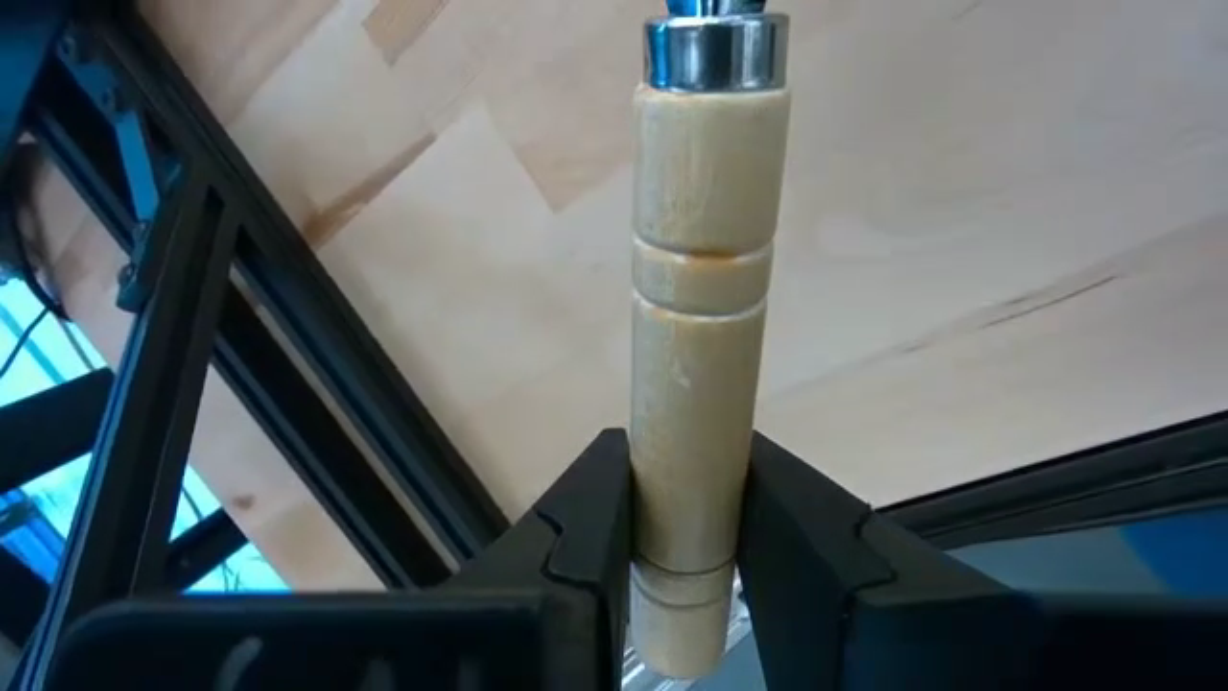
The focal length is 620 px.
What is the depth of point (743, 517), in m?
0.085
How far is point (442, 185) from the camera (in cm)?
22.0
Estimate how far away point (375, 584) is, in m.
0.329
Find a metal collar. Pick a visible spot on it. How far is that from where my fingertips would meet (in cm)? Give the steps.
Where the fingertips would meet: at (676, 460), depth ≈ 11.0 cm
Metal collar: at (714, 47), depth ≈ 6.2 cm
Ahead = object depth − fingertip depth = 6.2 − 11.0 = -4.8 cm
Right of the fingertips ≈ -0.1 cm
Down from the fingertips ≈ -4.9 cm
Straight-line distance = √(ahead² + right² + down²) = √((-4.8)² + (-0.1)² + (-4.9)²) = 6.9 cm
